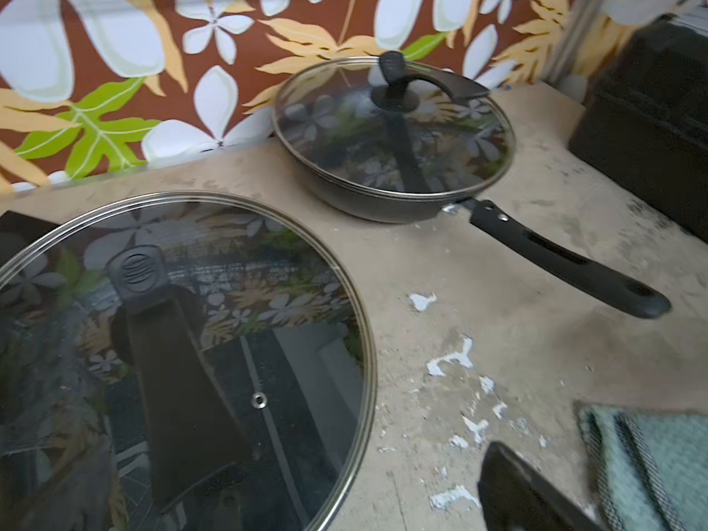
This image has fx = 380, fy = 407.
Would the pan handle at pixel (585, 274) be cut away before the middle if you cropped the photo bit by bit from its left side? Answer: no
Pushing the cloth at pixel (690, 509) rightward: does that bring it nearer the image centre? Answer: no
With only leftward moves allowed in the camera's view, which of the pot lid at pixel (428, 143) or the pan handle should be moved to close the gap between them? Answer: the pan handle
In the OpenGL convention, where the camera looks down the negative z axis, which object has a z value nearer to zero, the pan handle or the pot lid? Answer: the pan handle
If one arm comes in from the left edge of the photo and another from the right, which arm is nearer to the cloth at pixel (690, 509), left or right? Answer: right
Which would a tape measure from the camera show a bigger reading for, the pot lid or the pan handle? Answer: the pot lid
